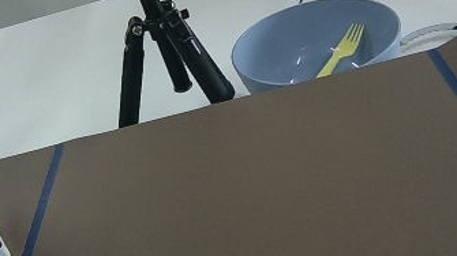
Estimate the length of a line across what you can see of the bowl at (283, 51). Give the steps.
True size: about 19.6 cm
Edges: (232, 59), (399, 19)
Apparent size = sqrt((399 - 232)^2 + (59 - 19)^2) = 172 px
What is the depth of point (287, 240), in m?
0.477
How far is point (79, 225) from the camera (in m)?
0.562
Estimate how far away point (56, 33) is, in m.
1.232
